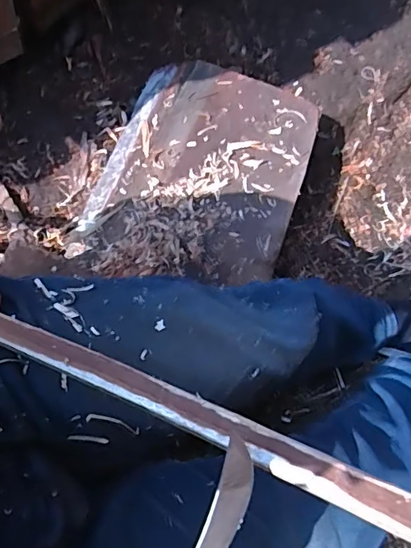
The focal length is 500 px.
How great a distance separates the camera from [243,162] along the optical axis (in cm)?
84.0

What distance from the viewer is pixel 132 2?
955 millimetres

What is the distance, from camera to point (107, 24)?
3.085ft

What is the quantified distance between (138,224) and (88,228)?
80 mm

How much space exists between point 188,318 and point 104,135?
55.2 cm

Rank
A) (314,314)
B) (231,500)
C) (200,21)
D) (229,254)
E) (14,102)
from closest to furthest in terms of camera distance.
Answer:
(231,500), (314,314), (229,254), (14,102), (200,21)

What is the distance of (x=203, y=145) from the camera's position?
0.843m

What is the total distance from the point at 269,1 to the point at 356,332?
72.8cm

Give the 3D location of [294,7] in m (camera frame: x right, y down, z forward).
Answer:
(0.186, -0.564, 1.056)

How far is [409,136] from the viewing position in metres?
1.109

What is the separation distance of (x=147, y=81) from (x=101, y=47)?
0.118 metres

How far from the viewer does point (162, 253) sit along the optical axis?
2.576ft

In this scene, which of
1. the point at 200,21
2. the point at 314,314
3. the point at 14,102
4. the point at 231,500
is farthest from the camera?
the point at 200,21

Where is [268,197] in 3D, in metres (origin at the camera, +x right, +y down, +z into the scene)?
(0.102, -0.127, 0.833)

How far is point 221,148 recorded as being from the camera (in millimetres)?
844

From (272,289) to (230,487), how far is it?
1.166 feet

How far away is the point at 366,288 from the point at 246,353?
0.585 metres

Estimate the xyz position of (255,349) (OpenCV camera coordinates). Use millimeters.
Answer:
(48, 73, 494)

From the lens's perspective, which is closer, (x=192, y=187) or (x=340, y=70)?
(x=192, y=187)

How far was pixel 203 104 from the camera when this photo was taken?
0.861 m

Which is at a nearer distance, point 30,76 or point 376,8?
point 30,76

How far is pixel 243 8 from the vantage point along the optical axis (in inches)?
40.23

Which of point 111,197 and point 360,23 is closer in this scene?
point 111,197
